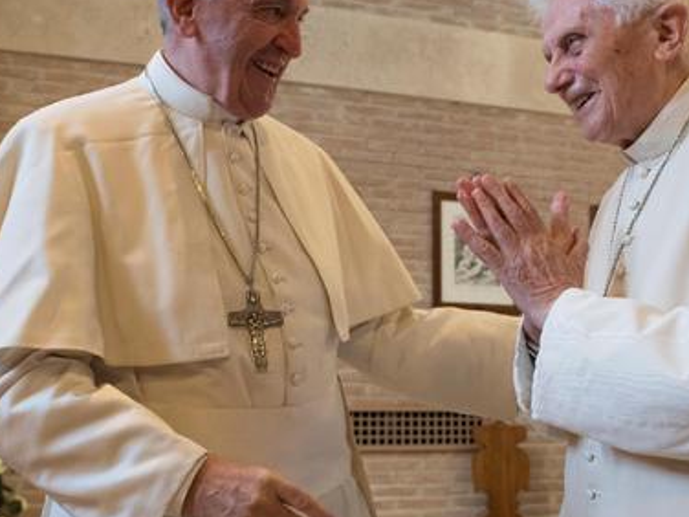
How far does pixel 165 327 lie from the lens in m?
1.71

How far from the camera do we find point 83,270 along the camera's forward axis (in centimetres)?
169

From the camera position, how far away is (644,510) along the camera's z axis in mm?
1520

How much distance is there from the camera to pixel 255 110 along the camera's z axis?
203cm

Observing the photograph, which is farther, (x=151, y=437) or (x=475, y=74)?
(x=475, y=74)

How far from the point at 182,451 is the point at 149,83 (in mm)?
888

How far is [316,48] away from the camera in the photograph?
7.06m

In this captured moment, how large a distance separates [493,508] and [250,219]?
5.24 meters

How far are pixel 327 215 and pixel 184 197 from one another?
352 millimetres

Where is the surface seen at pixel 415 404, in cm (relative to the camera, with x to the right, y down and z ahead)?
(50, 103, 690)

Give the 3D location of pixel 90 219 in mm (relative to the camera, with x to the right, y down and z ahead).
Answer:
(-458, -71, 1784)

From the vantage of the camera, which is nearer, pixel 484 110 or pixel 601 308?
pixel 601 308

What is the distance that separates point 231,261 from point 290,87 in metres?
5.21

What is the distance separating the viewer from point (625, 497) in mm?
1562

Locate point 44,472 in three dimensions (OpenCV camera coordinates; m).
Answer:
(-0.48, 0.34, 1.56)

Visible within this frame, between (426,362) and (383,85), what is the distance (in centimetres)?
525

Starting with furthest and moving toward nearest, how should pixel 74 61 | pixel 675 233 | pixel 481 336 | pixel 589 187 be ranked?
pixel 589 187
pixel 74 61
pixel 481 336
pixel 675 233

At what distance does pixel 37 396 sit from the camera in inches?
61.7

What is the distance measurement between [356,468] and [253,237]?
0.50m

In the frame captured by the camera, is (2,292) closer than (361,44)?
Yes

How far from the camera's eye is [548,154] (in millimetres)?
7628

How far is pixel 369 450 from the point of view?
265 inches

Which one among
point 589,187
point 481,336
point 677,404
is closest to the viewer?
point 677,404
